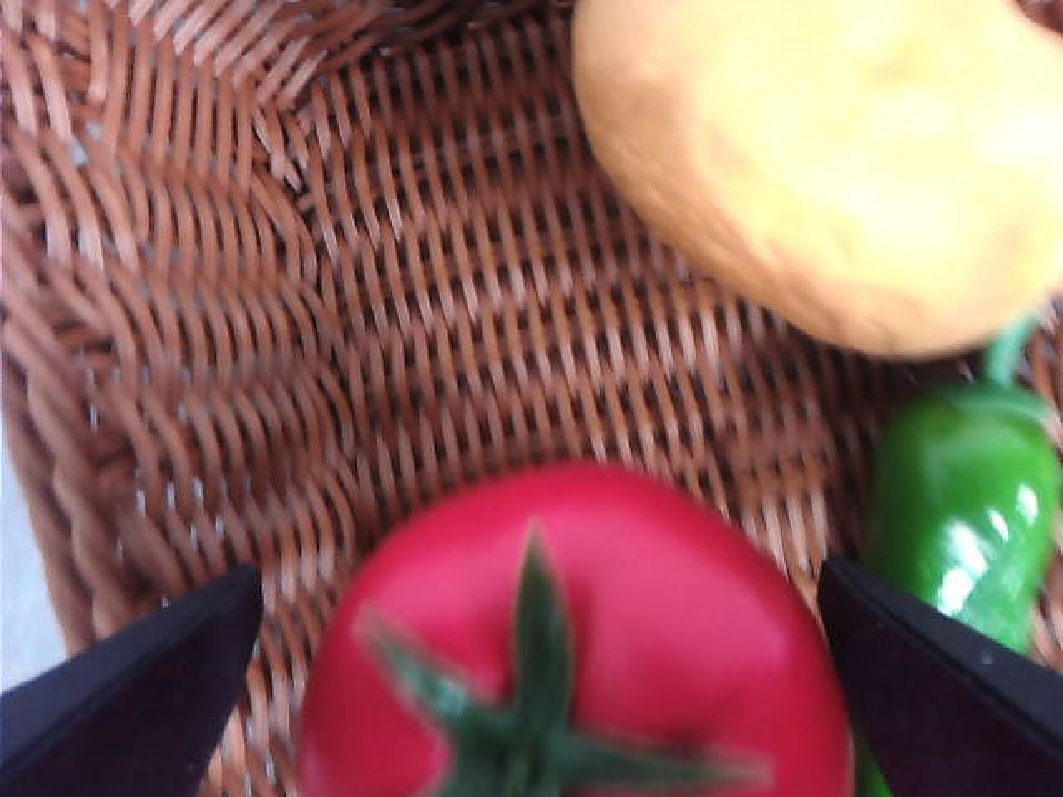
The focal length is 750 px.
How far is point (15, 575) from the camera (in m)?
0.187
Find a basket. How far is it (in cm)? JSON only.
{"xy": [329, 274], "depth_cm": 17.3}
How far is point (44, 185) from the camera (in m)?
0.123
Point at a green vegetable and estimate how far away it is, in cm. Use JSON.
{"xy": [965, 498], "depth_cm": 13.7}
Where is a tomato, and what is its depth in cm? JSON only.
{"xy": [700, 651], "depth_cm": 9.9}
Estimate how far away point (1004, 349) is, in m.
0.141
